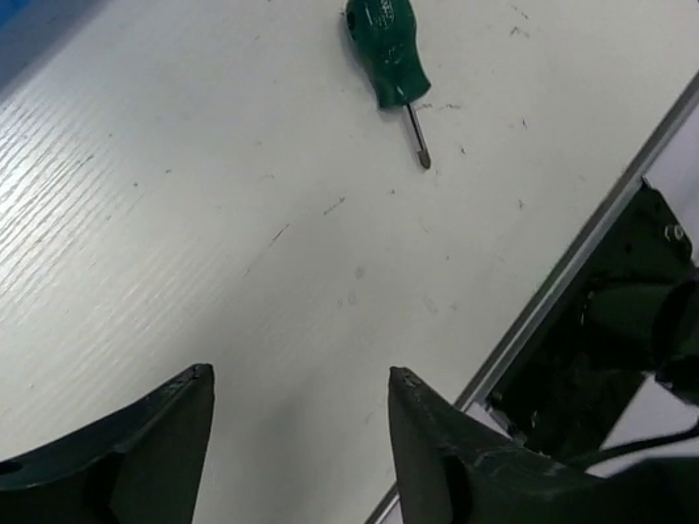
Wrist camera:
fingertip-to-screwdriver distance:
19.6 centimetres
